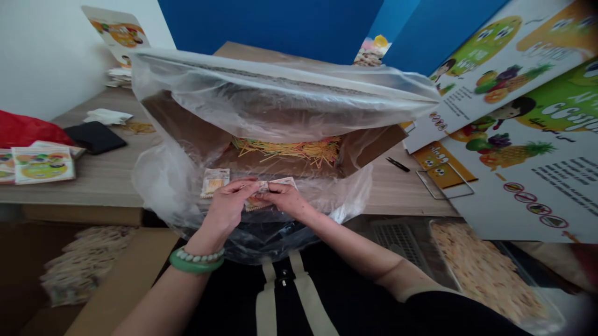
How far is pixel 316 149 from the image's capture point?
0.503 m

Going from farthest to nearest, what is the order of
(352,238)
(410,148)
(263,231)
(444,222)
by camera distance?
(444,222) > (410,148) > (263,231) > (352,238)

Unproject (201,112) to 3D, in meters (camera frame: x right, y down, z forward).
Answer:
(-0.098, -0.077, 0.154)

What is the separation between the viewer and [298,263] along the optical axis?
308mm

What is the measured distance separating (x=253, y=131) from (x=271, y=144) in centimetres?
32.9

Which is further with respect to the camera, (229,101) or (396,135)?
(396,135)

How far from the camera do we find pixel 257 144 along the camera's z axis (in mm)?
485

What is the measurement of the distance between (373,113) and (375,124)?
0.103 ft

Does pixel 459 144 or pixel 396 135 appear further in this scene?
pixel 459 144

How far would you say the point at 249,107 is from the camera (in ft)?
0.487

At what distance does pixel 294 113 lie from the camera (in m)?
0.159

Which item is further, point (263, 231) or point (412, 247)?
point (412, 247)

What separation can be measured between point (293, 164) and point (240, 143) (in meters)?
0.193

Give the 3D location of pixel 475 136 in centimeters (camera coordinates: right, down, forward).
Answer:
(55.5, -12.8, 44.5)

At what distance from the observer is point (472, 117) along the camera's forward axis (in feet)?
1.431

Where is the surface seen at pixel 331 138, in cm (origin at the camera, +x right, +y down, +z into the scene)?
(12.8, -13.4, 50.8)

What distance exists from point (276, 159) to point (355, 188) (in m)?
0.252

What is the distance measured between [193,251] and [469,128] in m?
0.829

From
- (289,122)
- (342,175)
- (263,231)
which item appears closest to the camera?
(289,122)

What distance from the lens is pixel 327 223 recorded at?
27.6cm

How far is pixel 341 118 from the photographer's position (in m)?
0.179

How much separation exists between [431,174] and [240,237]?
73.6cm

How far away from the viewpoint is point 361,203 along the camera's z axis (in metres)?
0.399
